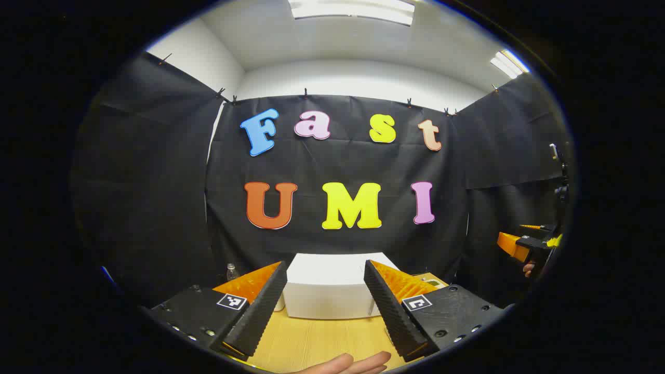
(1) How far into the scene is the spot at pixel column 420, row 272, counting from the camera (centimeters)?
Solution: Looks like 82.0 centimeters.
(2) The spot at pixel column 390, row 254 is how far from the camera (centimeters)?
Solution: Estimated at 84.7 centimeters.
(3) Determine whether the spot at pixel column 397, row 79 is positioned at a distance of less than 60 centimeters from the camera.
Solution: No
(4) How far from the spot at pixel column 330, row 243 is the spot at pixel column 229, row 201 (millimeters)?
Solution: Best guess: 635 millimeters.
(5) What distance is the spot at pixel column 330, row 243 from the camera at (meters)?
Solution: Close to 0.864 meters.
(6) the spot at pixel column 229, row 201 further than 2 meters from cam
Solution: No
